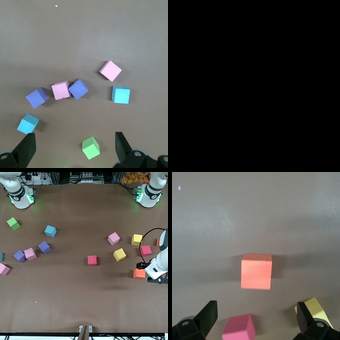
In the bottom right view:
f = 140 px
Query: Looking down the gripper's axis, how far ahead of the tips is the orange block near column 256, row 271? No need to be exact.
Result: Approximately 4 in.
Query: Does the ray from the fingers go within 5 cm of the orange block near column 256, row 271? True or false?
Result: True.
